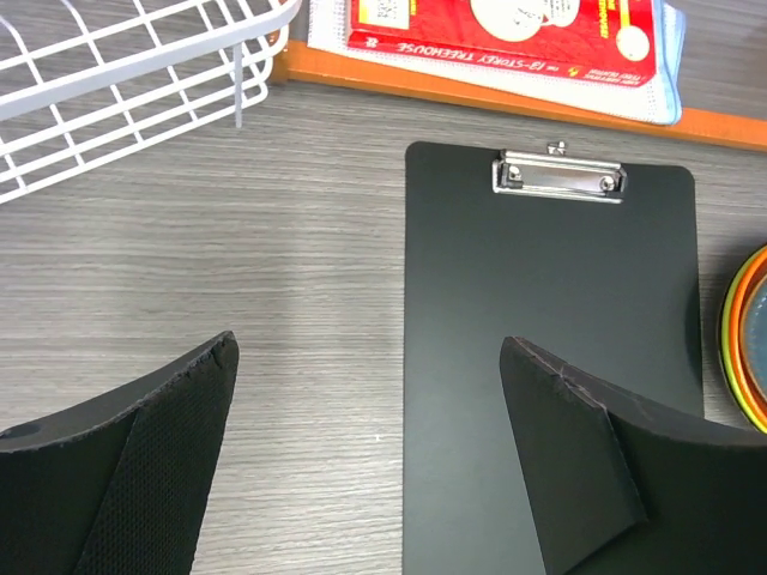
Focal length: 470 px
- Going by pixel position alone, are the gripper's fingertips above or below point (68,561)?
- The gripper's fingertips appear above point (68,561) in the photo.
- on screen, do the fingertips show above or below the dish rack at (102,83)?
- The fingertips appear below the dish rack at (102,83) in the image.
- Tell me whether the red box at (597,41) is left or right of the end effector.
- right
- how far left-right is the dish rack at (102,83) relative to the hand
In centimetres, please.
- 9.3 cm left, approximately.
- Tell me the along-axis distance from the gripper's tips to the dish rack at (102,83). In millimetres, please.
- 76 mm or so.
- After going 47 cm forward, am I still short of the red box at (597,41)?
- Nope
